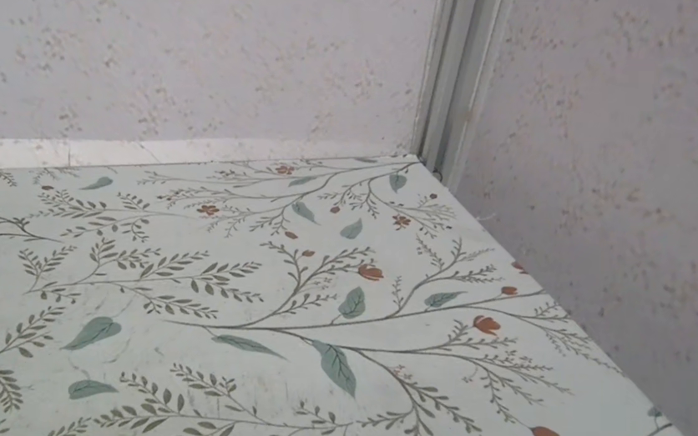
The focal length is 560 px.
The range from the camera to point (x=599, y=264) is 42.2 centimeters.
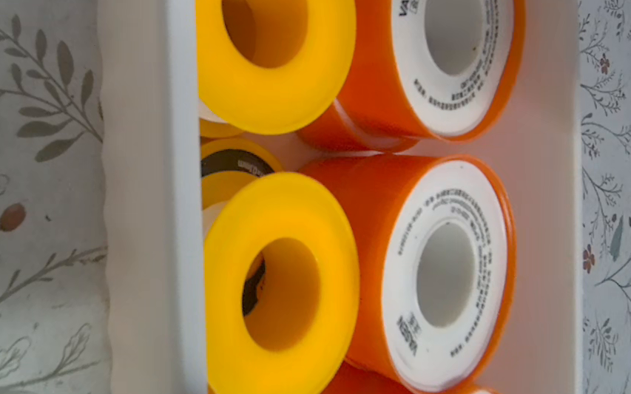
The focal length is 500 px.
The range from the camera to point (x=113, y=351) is 13.2 centimeters.
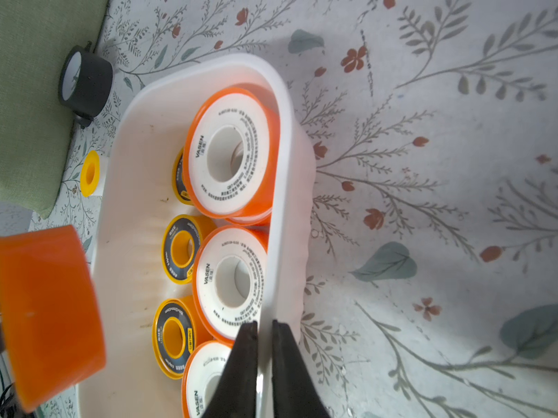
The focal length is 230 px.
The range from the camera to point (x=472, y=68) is 12.9 centimeters.
